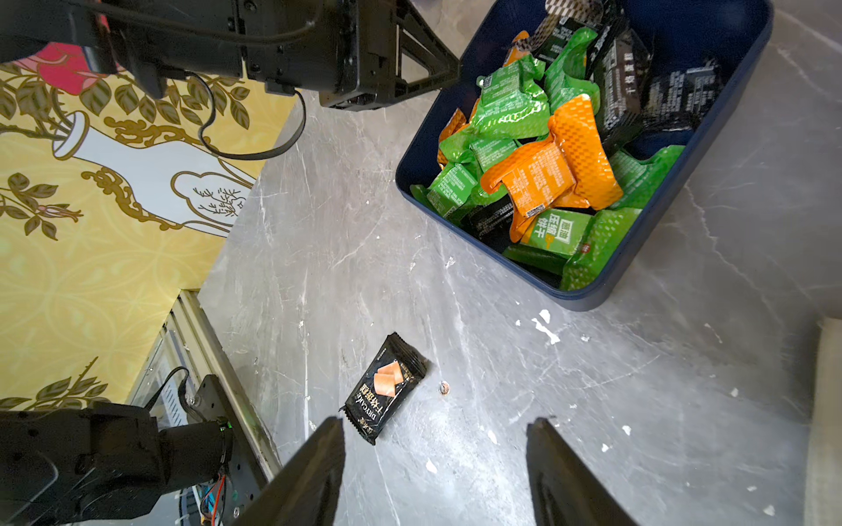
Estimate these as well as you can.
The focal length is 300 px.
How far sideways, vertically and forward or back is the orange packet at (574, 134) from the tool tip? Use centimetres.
right by 9.6, then up by 7.2, then forward by 15.3
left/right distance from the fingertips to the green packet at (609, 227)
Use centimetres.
right by 11.9
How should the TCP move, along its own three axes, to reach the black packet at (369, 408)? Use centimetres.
left by 5.5, then down by 14.0, then forward by 12.2
